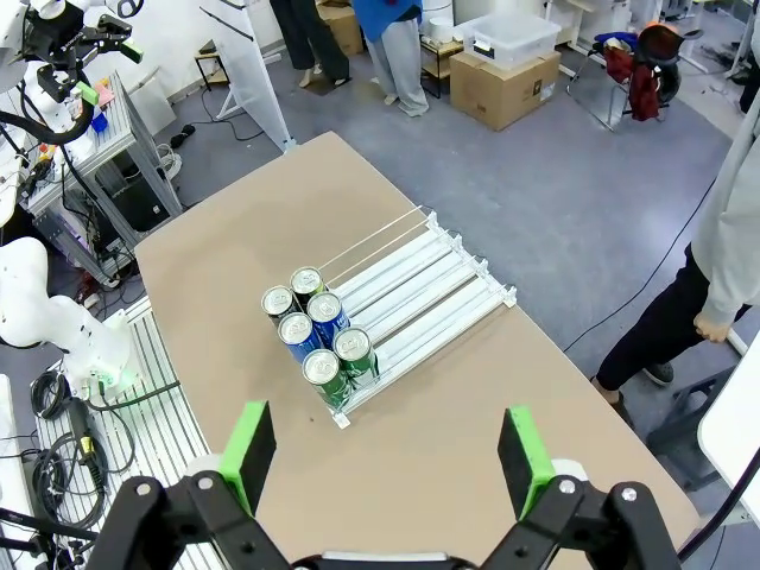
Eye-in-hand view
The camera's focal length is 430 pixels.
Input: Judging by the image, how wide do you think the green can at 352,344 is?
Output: 4.8cm, roughly.
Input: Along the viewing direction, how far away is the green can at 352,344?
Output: I'd estimate 59.2cm.
